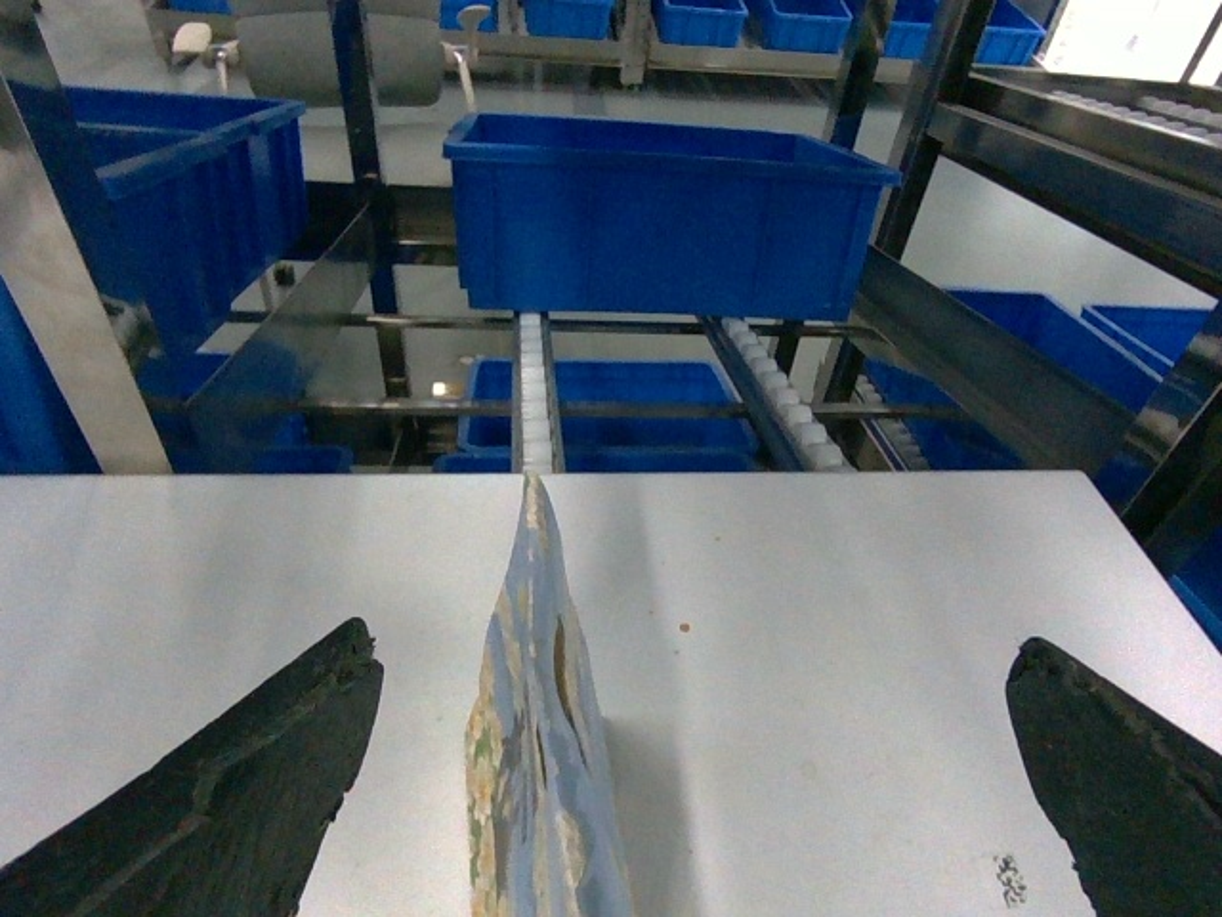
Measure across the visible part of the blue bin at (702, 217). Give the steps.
Actual size ≈ 44.6 cm
Edge pixels: (455, 211), (871, 222)
Size in pixels = √((871 − 455)² + (222 − 211)²) = 416 px
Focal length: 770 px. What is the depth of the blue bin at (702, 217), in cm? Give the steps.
Distance from the camera = focal length × actual size ÷ size in pixels = 770 × 44.6 ÷ 416 = 82.6 cm
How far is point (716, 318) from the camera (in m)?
0.89
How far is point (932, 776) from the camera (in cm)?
33.0
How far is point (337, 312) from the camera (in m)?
0.85
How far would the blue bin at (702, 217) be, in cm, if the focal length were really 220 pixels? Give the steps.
Distance from the camera = focal length × actual size ÷ size in pixels = 220 × 44.6 ÷ 416 = 23.6 cm
